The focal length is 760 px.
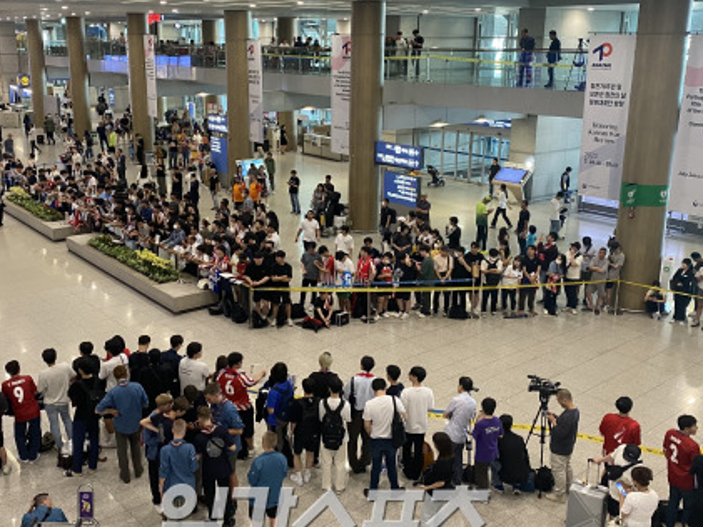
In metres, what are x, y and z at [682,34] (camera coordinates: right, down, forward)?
(5.94, -4.13, 14.07)

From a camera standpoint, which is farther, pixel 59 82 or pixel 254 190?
pixel 59 82

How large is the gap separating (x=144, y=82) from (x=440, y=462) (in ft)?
91.5

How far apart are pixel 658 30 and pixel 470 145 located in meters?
15.3

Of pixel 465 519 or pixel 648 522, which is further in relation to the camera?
pixel 465 519

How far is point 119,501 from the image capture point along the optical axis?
8.02m

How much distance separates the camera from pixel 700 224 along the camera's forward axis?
70.8ft

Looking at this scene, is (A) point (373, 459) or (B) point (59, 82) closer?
(A) point (373, 459)

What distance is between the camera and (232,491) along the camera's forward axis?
740cm

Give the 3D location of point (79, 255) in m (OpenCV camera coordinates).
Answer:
(-6.59, -0.18, 18.24)

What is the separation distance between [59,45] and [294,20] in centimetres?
1690

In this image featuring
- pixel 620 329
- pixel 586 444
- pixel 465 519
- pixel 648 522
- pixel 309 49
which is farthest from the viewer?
pixel 309 49

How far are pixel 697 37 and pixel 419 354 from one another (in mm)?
7627

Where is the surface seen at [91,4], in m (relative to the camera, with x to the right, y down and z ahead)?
(-9.14, -9.10, 26.67)

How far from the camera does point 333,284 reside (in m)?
14.1

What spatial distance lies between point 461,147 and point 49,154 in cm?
1976

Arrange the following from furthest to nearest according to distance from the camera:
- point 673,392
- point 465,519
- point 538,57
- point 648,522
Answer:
point 538,57
point 673,392
point 465,519
point 648,522

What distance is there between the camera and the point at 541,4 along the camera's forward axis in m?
24.7

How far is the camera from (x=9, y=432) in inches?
371

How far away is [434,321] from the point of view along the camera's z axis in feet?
46.3

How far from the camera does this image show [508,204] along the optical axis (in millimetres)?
23156

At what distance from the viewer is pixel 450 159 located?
3113 centimetres

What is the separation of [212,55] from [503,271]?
2097 cm
